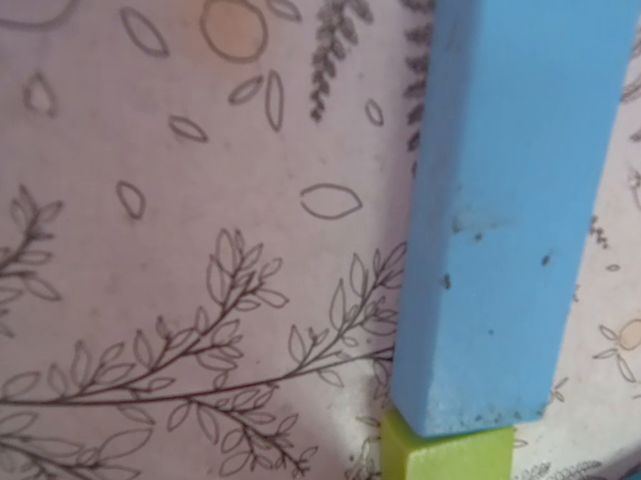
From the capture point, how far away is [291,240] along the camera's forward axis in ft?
0.236

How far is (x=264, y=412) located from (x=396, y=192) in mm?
44

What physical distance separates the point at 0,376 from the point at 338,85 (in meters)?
0.064

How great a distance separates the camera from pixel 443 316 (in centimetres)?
6.6

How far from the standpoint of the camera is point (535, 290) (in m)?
0.068

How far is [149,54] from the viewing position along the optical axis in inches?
2.49

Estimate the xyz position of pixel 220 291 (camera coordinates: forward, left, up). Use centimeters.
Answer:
(7.1, 1.6, -0.8)

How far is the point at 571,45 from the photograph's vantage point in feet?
0.199

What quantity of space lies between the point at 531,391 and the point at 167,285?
2.57 inches

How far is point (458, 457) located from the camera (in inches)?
2.89

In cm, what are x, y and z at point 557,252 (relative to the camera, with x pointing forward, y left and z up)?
(6.7, -4.0, -0.2)

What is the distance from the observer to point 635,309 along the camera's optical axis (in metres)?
0.091

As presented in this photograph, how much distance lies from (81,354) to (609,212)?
10.0 centimetres

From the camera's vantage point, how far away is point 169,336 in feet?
0.232

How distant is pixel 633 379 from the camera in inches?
3.78

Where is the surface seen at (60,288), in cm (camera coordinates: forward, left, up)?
(6.6, 3.7, -0.7)

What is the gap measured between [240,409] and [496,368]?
46mm
